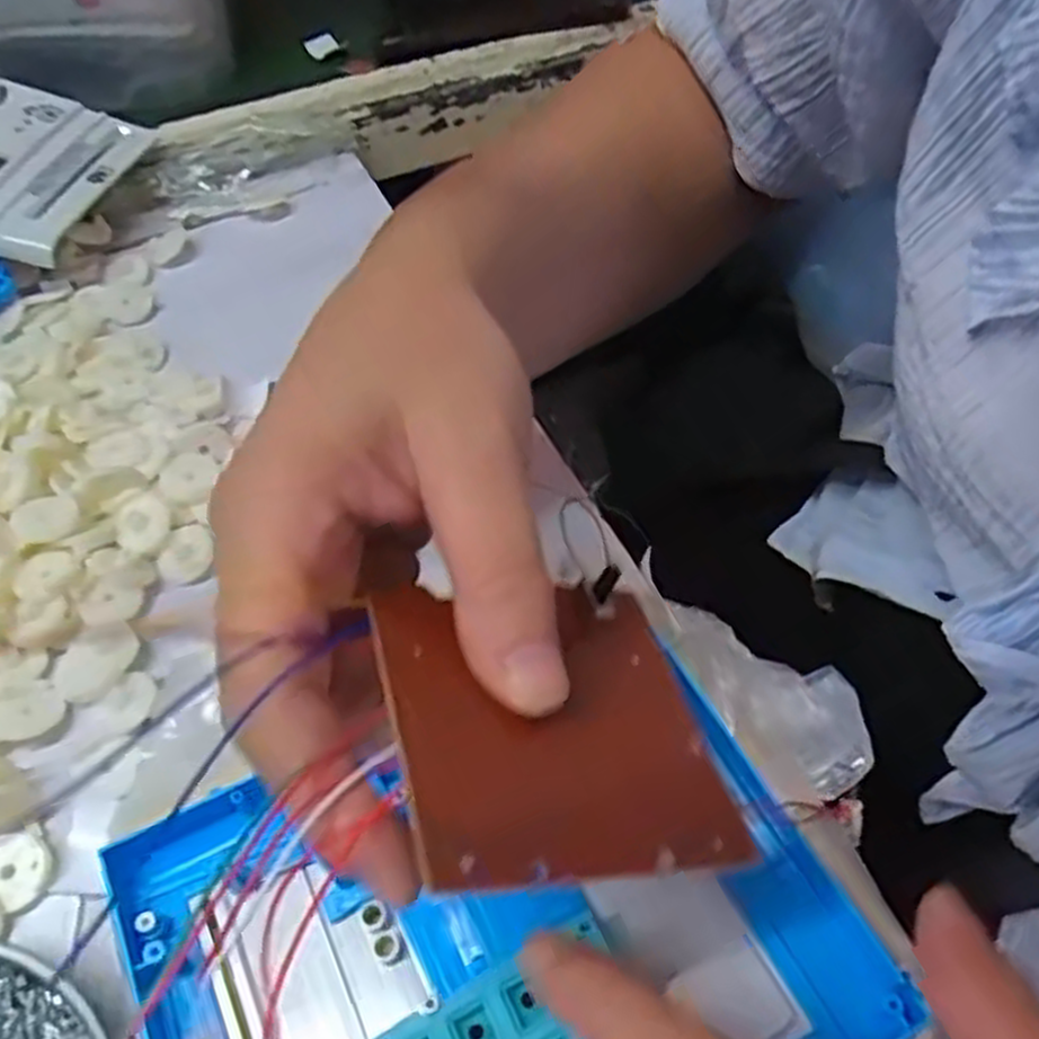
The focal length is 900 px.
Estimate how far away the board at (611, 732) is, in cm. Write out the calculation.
Edge pixels: (373, 598), (755, 859)
True size ≈ 9.6 cm
Size in pixels = √((755 − 373)² + (859 − 598)²) = 463 px
Depth = focal length × true size / size in pixels = 900 × 9.6 / 463 = 18.7 cm
